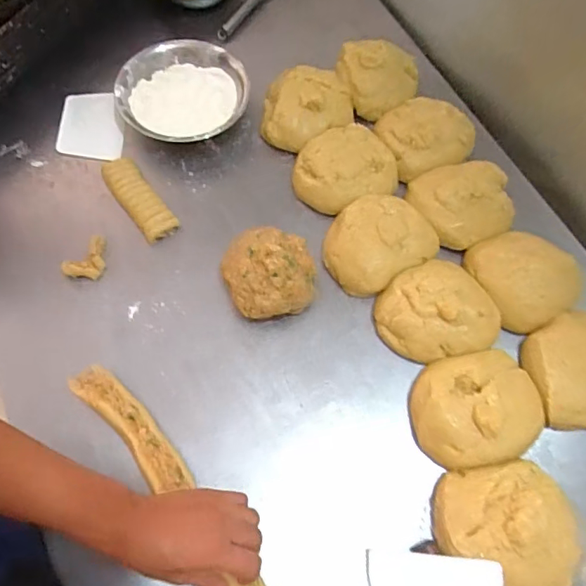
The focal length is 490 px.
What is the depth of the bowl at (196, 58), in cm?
74.5
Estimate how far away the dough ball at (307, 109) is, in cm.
73.9
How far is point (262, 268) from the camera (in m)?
0.58
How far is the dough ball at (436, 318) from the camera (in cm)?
62.7
